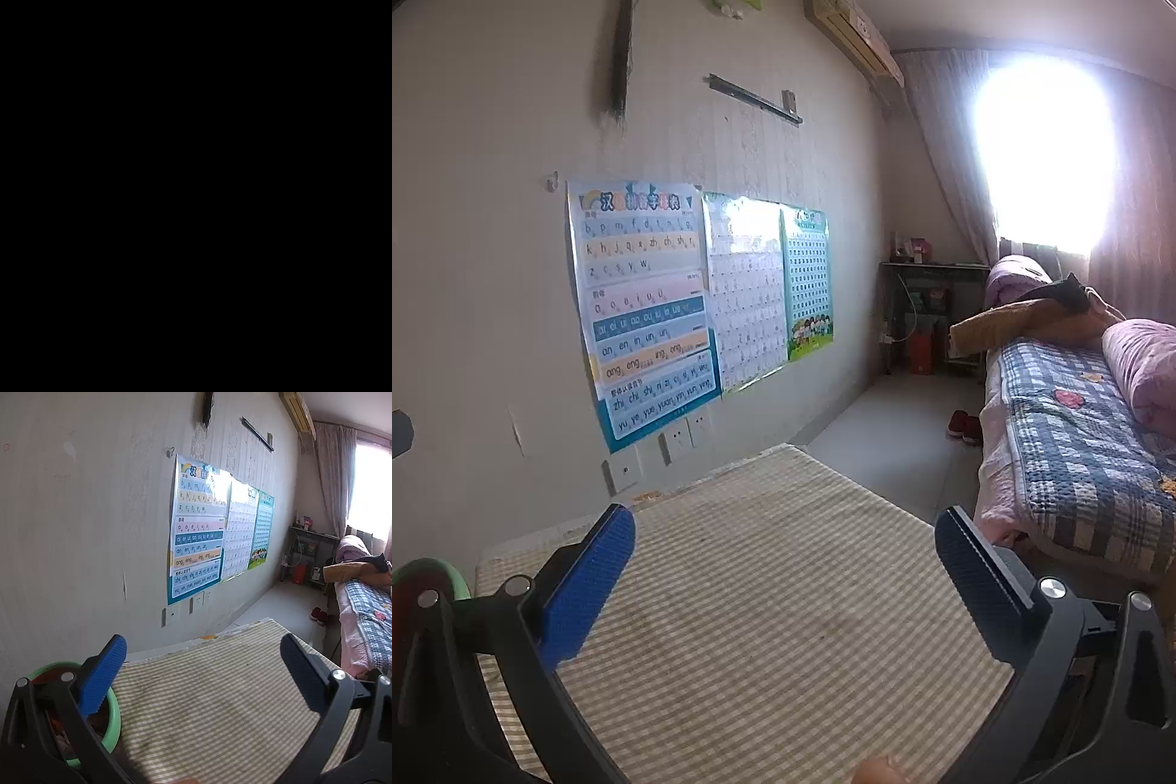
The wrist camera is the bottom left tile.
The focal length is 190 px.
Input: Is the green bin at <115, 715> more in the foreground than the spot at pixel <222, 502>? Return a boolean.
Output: true
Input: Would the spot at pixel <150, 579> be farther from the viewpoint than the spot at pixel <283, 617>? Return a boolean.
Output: false
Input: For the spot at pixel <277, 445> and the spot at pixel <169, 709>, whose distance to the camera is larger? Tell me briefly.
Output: The spot at pixel <277, 445> is the more distant one.
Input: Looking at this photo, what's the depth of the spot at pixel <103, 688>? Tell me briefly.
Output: Roughly 7.7 cm from the viewpoint.
